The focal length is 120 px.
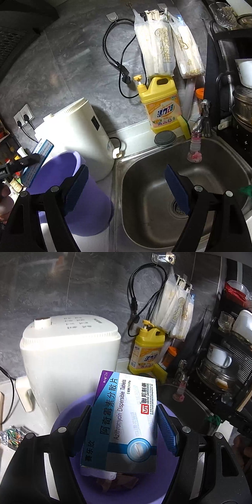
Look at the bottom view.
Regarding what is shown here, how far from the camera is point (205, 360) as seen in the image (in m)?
0.490

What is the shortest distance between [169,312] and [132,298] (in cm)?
16.3

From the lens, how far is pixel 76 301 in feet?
0.949

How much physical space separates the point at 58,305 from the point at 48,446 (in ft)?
1.202

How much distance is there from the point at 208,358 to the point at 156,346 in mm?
291

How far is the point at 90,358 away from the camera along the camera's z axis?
0.183 metres

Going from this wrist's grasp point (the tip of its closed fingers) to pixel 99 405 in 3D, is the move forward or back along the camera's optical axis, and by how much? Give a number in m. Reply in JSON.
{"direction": "back", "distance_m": 0.024}

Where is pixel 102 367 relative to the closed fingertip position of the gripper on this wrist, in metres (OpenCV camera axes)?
(-0.040, -0.052, 0.078)

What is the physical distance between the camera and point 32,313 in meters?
0.229

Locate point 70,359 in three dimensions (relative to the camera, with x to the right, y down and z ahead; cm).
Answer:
(-8.2, -2.8, 16.3)

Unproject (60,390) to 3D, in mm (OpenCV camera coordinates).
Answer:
(-113, 22, 182)

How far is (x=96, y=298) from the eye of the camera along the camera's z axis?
1.031ft

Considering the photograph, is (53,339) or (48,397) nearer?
(53,339)

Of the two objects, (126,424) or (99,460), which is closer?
(99,460)

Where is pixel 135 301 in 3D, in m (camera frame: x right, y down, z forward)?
(0.036, -0.283, 0.377)

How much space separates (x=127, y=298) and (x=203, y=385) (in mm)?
495

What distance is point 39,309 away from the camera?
0.770 ft

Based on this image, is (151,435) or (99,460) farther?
(151,435)

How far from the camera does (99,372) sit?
20.9 centimetres

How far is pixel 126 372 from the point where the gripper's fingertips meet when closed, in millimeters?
427

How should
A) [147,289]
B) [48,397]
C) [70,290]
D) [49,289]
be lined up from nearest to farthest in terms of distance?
[48,397] → [49,289] → [70,290] → [147,289]

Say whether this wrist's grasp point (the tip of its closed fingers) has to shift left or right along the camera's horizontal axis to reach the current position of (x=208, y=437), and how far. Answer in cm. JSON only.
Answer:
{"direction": "right", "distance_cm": 6.8}

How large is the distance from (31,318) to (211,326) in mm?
691

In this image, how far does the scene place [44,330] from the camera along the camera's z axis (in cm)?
15.7

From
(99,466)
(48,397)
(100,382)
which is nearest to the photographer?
(99,466)

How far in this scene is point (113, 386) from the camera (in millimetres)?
122

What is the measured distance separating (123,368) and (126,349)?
0.092 meters
